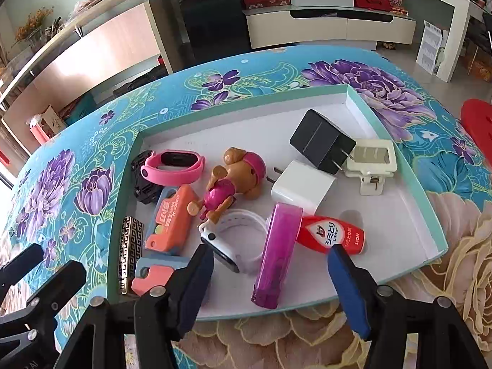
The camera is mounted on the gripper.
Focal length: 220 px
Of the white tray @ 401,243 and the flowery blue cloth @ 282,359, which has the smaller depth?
the flowery blue cloth
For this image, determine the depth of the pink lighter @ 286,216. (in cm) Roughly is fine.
14 centimeters
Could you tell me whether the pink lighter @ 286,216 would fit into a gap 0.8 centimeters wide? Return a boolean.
false
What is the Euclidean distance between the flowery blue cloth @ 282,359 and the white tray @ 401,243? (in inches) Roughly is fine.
5 inches
